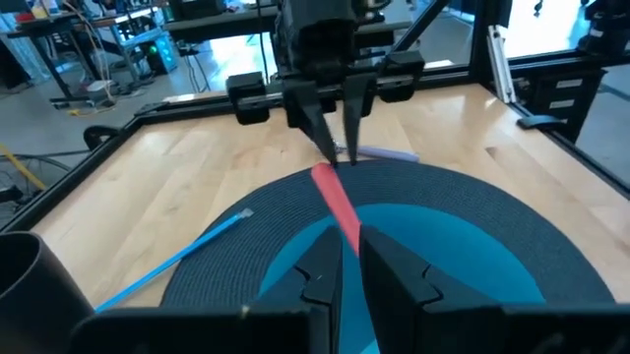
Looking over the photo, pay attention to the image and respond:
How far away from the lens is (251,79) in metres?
0.281

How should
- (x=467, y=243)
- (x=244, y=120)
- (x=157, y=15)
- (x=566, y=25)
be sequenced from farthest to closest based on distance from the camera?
(x=157, y=15)
(x=566, y=25)
(x=244, y=120)
(x=467, y=243)

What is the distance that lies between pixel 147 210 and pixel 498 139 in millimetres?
499

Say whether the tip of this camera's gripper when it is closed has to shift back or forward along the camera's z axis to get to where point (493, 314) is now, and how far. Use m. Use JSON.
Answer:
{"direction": "back", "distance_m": 0.072}

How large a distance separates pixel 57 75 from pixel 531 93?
16.695 ft

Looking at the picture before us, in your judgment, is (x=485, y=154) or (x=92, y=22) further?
(x=92, y=22)

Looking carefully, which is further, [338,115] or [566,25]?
[566,25]

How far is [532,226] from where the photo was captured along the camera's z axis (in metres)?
0.306

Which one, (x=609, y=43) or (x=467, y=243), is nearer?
(x=467, y=243)

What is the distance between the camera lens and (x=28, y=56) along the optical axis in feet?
14.948

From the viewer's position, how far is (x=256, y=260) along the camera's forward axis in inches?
12.70

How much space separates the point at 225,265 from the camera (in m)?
0.322

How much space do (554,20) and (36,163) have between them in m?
4.324

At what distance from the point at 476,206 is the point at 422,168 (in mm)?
89

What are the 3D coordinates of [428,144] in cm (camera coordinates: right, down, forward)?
(16.4, -5.4, 46.9)

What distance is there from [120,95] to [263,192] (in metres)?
4.518

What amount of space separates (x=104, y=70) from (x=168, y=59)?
33.40 inches

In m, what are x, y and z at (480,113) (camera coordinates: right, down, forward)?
(0.271, -0.112, 0.526)

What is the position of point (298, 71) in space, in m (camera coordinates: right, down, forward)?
(-0.017, -0.099, 0.288)

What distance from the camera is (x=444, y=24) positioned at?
13.918 feet

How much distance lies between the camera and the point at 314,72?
28.6 centimetres

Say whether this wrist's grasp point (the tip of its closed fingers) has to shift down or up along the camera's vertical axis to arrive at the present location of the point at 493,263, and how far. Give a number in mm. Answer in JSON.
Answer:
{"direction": "down", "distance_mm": 36}

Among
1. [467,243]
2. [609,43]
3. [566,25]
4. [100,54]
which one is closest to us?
[467,243]

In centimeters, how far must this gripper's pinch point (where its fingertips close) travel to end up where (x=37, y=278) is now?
18.0

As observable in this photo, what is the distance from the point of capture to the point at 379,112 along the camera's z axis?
1.907ft

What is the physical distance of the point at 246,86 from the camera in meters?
0.278

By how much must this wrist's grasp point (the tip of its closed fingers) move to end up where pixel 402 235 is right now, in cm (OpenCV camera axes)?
(5.9, 2.6, 15.2)
